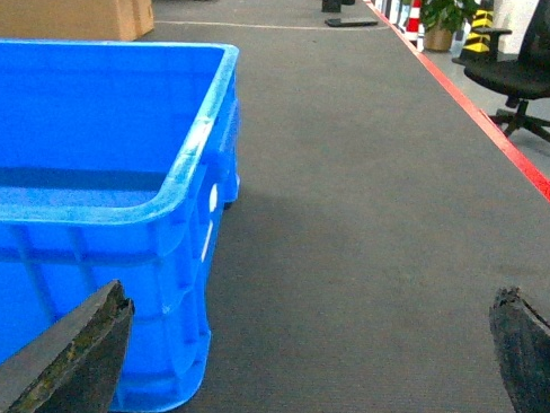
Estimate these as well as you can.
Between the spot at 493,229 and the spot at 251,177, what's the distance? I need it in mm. Looks like 297 mm.
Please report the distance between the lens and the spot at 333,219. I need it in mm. I'd estimate 520 mm.
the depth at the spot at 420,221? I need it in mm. Approximately 522 mm.
